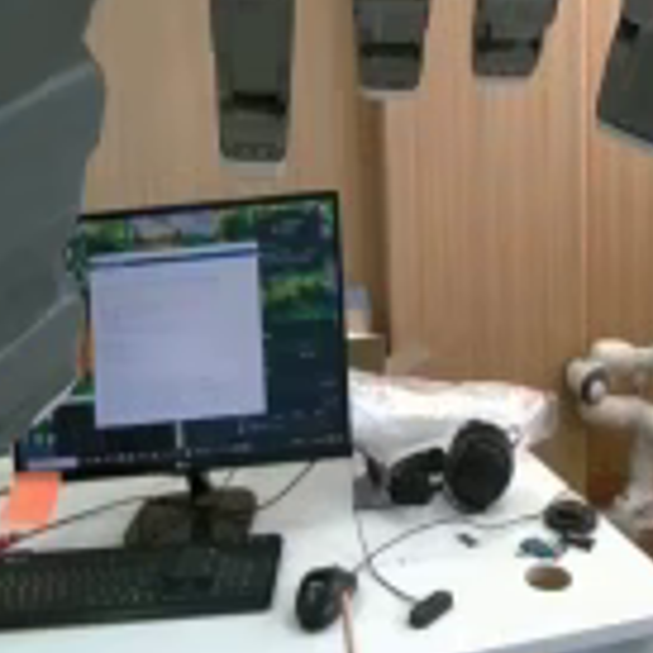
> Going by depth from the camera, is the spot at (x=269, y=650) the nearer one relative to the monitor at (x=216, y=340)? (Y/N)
Y.
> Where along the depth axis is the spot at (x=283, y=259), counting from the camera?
106.7 centimeters.
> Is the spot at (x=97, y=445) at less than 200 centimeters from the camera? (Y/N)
Y.
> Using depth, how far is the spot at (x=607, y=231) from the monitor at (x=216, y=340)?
231.2 centimeters.
